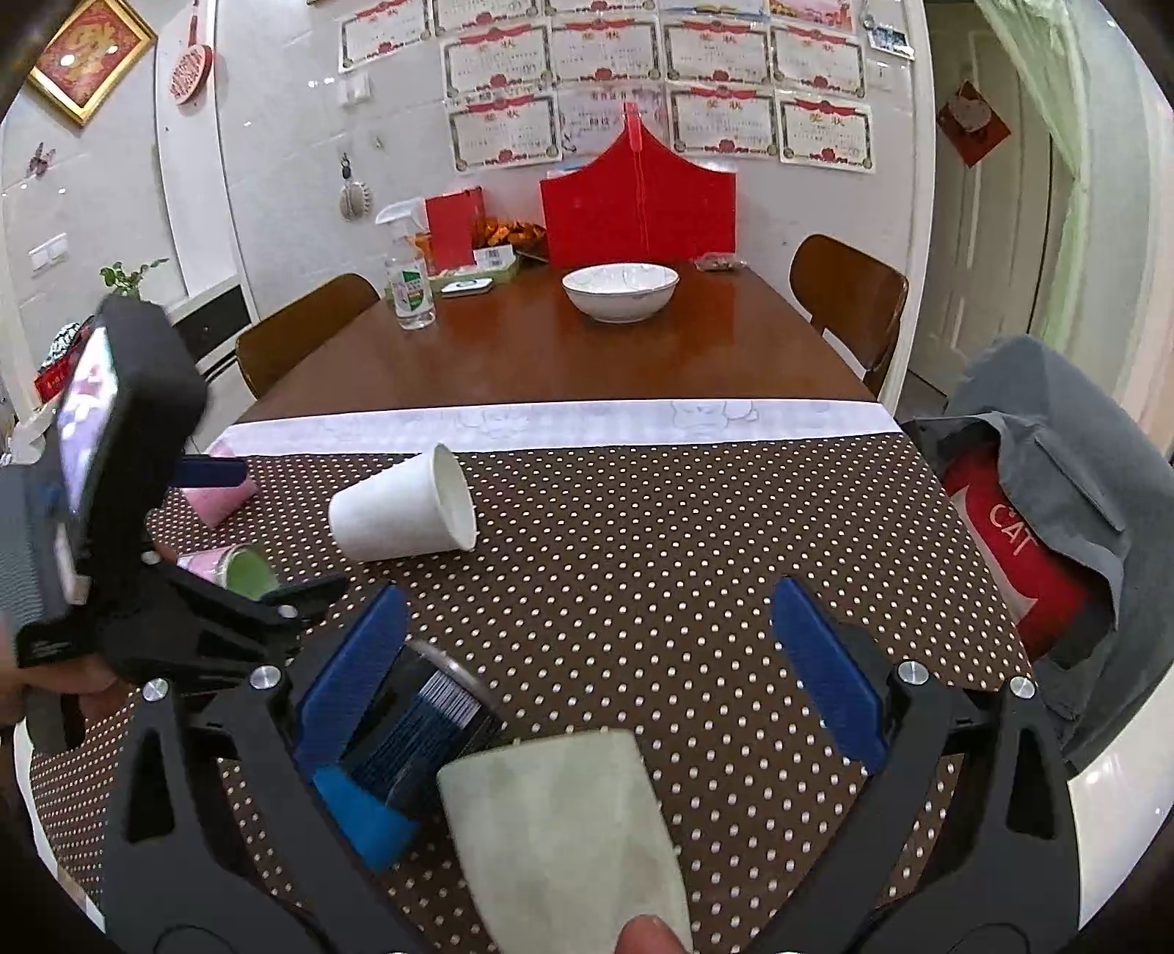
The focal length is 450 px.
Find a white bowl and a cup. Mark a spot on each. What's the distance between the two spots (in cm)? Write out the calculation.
White bowl: at (625, 293), depth ≈ 56.1 cm
Cup: at (413, 508), depth ≈ 25.7 cm
Offset across the image ≈ 28.4 cm
Depth offset = 56.1 - 25.7 = 30.4 cm
Distance = √(offset across the image² + depth offset²) = √(28.4² + 30.4²) = 41.6 cm
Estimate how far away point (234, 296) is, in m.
1.088
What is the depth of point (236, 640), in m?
0.112
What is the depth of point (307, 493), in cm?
36.2
